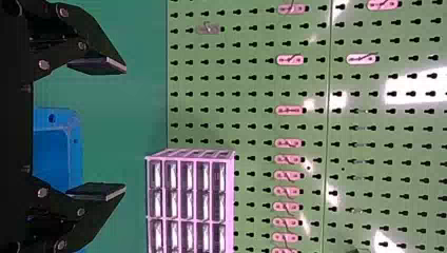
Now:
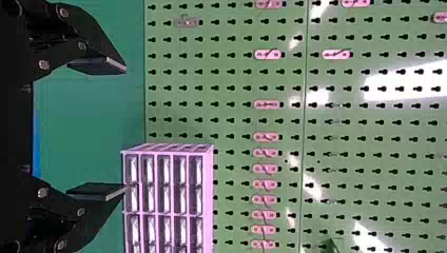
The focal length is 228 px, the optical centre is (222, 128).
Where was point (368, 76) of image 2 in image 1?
[395, 81]
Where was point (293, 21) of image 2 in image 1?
[316, 26]
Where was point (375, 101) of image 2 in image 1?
[404, 107]
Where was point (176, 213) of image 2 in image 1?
[199, 219]
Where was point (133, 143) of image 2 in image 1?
[156, 149]
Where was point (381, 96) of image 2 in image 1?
[410, 101]
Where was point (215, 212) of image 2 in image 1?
[236, 218]
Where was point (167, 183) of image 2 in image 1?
[190, 190]
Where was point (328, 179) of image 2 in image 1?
[353, 187]
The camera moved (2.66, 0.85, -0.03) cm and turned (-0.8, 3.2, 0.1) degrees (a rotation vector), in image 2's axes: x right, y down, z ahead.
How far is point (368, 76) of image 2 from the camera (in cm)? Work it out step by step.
Match in image 1: (395, 81)
Lens distortion: small
Without the rotation = (395, 81) rotated by (0.8, -3.2, -0.1) degrees = (376, 79)
Disparity in x = 376 - 368 = 8 px, too small to triangulate
Estimated depth ~ 66.6 cm
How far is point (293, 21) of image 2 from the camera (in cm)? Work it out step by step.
Match in image 1: (316, 26)
Lens distortion: small
Without the rotation = (316, 26) rotated by (0.8, -3.2, -0.1) degrees = (302, 24)
Disparity in x = 302 - 293 = 9 px, too small to triangulate
Estimated depth ~ 66.9 cm
